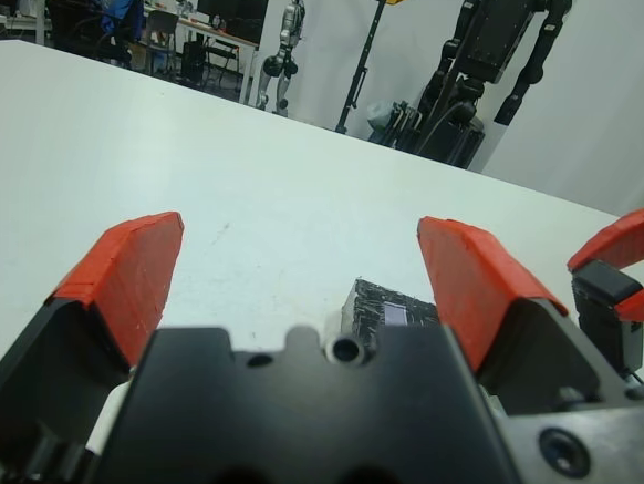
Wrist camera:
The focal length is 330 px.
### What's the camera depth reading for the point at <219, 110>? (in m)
0.58 metres

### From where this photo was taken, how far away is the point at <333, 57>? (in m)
2.72 metres

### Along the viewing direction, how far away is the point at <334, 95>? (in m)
2.83 metres

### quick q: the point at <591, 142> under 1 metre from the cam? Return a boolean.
false

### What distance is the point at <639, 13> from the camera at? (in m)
2.36 metres

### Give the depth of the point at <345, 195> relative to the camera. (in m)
0.41 metres

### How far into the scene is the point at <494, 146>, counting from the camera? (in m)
2.76 metres

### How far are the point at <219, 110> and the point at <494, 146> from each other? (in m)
2.72 metres

